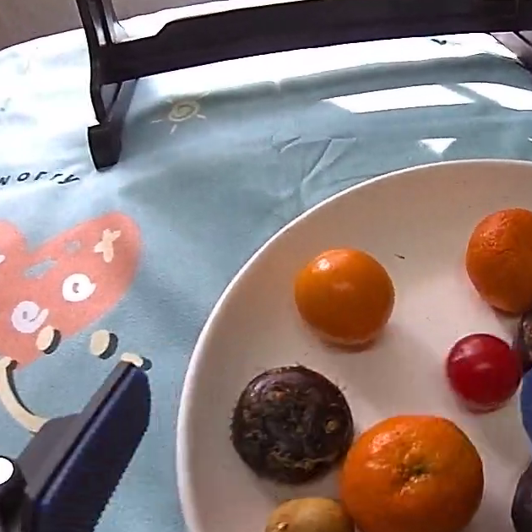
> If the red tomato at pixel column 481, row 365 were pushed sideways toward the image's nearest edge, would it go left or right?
right
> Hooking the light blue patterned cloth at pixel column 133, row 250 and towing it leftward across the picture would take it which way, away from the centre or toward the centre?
away from the centre
